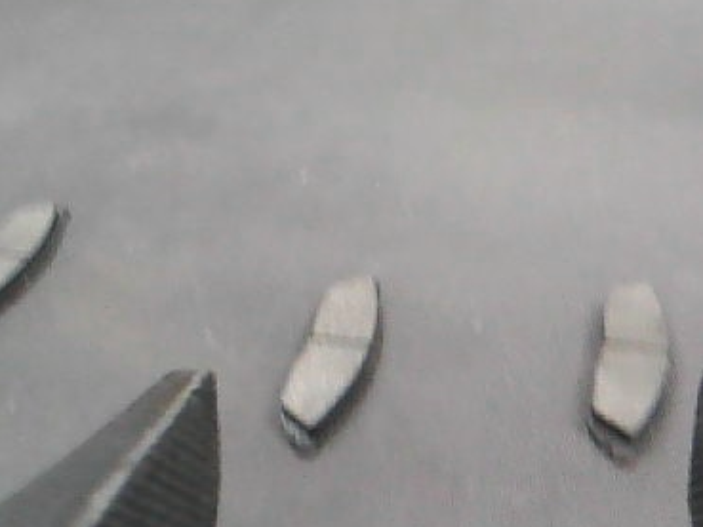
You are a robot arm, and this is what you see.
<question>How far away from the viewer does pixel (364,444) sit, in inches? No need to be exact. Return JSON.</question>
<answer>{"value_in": 18}</answer>
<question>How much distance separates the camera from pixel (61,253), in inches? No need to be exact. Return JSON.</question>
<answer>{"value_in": 23}</answer>
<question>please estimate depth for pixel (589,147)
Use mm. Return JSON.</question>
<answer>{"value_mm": 620}</answer>
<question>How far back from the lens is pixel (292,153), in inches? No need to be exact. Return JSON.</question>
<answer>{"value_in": 25}</answer>
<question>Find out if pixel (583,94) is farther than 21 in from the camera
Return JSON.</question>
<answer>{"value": true}</answer>
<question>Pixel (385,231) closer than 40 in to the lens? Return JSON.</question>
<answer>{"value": true}</answer>
